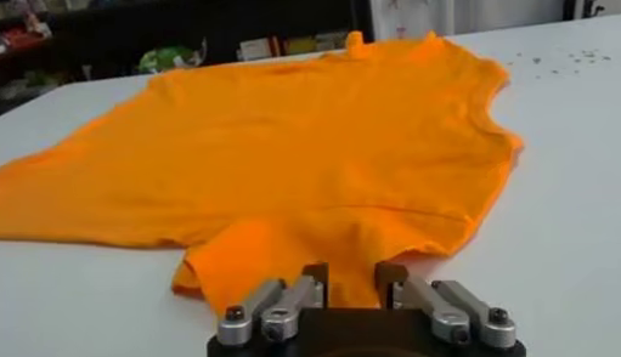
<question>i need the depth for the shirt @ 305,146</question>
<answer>40.4 centimetres</answer>
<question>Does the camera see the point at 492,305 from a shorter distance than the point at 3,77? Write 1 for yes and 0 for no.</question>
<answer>1</answer>
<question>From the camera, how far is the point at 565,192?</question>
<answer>26.6 centimetres</answer>
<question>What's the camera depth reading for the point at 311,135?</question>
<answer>42.2 centimetres</answer>
